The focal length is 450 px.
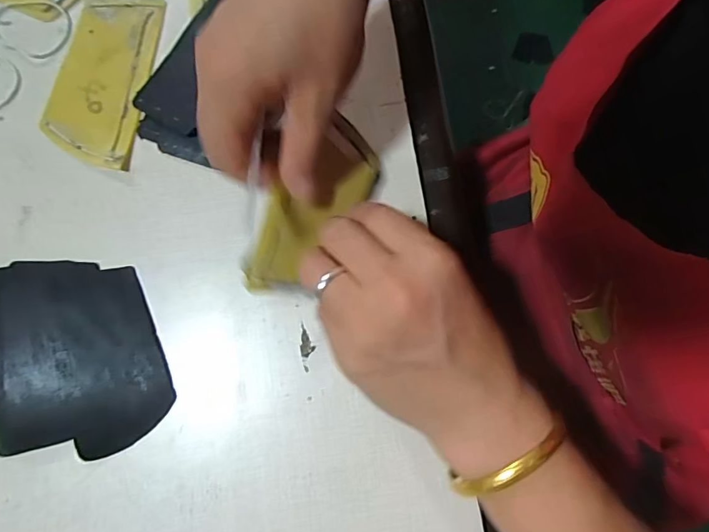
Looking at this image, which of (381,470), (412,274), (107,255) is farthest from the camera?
(107,255)

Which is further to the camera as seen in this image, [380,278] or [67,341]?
[67,341]

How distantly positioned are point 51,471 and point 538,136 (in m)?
0.333

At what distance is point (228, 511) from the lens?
264mm

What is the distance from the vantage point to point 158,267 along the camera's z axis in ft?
0.956

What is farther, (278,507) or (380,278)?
(278,507)

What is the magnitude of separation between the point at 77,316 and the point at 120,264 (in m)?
0.039

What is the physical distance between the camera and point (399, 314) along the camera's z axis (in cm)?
19.7

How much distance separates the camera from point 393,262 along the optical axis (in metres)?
0.204

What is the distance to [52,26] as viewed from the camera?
0.318 metres

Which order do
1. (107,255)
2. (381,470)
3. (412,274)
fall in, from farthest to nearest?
1. (107,255)
2. (381,470)
3. (412,274)

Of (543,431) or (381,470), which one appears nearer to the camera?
(543,431)

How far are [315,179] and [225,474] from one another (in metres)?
0.179

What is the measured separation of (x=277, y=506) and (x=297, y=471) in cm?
2.2

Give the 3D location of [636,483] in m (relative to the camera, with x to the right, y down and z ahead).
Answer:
(0.199, 0.153, 0.317)

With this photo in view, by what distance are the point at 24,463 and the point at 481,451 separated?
26.0 centimetres

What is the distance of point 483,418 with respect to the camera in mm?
206

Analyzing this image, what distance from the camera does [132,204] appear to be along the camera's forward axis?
0.979 ft

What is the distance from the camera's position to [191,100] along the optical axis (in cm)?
30.4

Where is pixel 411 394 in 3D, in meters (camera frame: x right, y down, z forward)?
(0.026, 0.059, 0.210)

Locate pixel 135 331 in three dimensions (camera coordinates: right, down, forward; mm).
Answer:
(-135, 40, 283)

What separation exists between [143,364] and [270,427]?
0.087 m

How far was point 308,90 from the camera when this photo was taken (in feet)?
0.710
